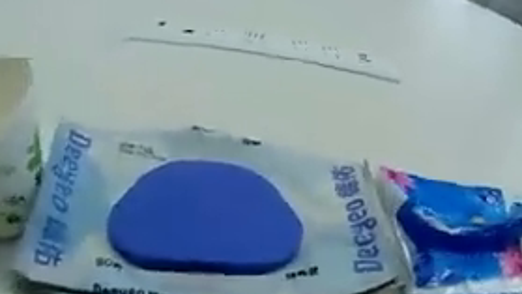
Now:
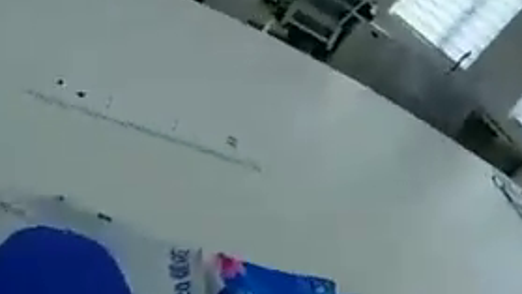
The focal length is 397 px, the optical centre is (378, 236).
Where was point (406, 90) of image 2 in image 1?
[504, 4]
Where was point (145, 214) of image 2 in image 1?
[292, 136]
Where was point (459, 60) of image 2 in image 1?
out of view
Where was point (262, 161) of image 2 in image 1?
[399, 75]
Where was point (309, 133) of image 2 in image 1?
[434, 46]
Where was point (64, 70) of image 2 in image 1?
[163, 12]
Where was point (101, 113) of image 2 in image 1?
[217, 44]
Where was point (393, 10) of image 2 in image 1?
out of view
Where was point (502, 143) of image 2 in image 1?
out of view
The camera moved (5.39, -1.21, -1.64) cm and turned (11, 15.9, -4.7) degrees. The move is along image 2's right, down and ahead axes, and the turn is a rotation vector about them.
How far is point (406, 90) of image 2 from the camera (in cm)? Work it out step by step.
Same point in image 1: (504, 4)
Lens distortion: too large to triangulate
Depth ≈ 151.1 cm
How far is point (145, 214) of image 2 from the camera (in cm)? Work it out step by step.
Same point in image 1: (292, 136)
Lens distortion: too large to triangulate
Depth ≈ 28.7 cm
